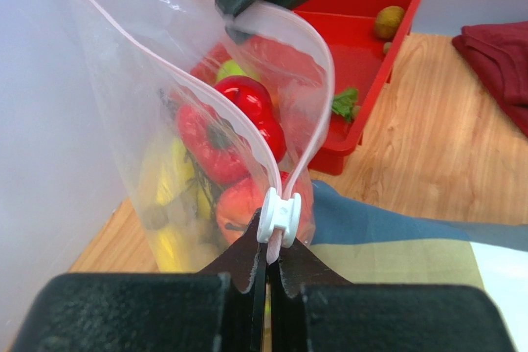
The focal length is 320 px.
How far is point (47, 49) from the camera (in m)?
0.335
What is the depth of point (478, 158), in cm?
42.3
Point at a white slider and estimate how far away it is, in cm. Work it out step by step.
Location: (278, 215)
Opposite edges: (261, 214), (298, 221)
Size in pixels = √((298 - 261)² + (221 - 214)²) = 38 px
Actual size ≈ 1.2 cm
Depth = focal length × actual size / size in pixels = 320 × 1.2 / 38 = 10.1 cm
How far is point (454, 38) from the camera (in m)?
0.565
